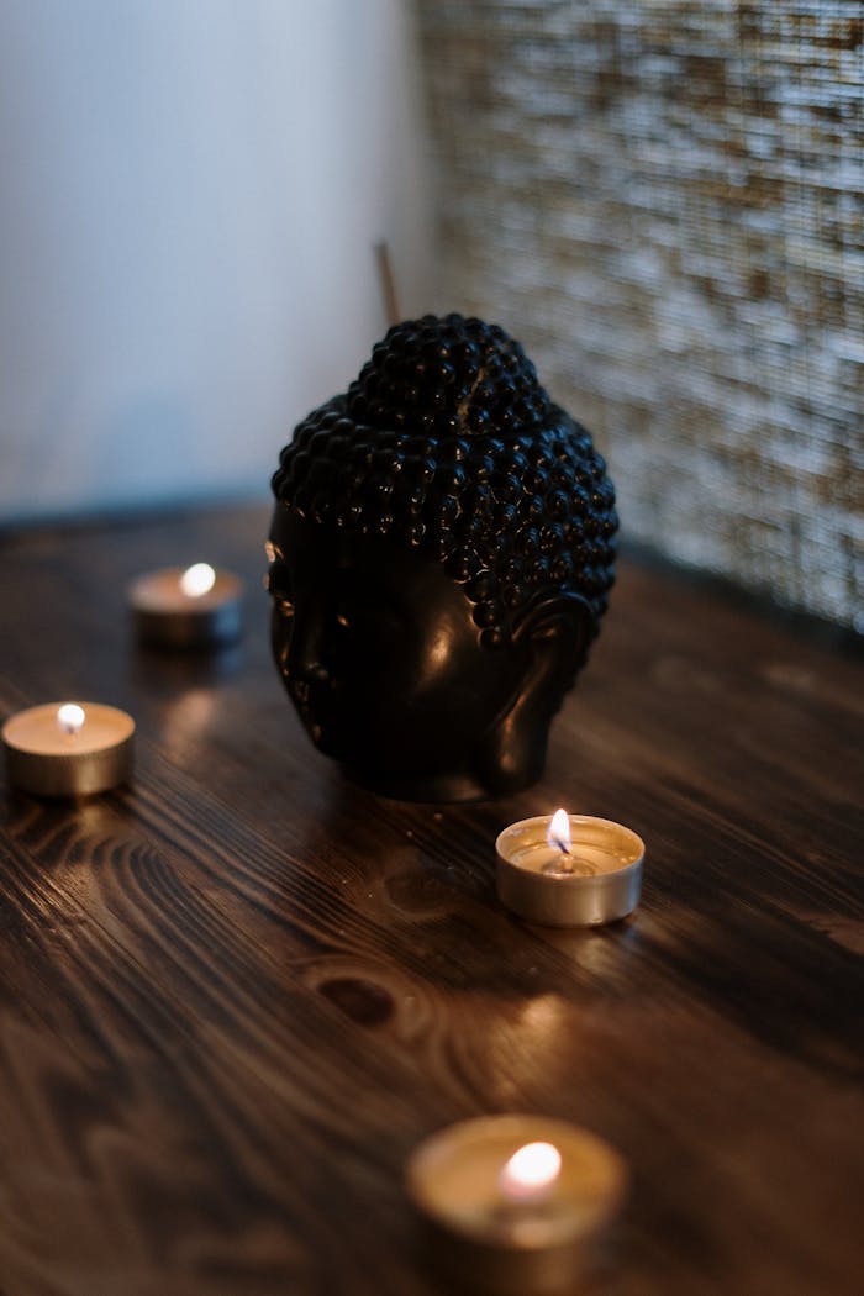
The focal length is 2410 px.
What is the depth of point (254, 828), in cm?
69.0
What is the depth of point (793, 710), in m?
0.776
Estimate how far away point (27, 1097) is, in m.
0.566
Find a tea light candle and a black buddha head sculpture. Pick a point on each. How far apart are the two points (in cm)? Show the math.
Tea light candle: at (569, 870), depth ≈ 63.9 cm
Black buddha head sculpture: at (440, 564), depth ≈ 66.1 cm
Offset in the image plane ≈ 8.9 cm
Depth offset = 66.1 − 63.9 = 2.2 cm
Distance = √(offset in the image plane² + depth offset²) = √(8.9² + 2.2²) = 9.2 cm
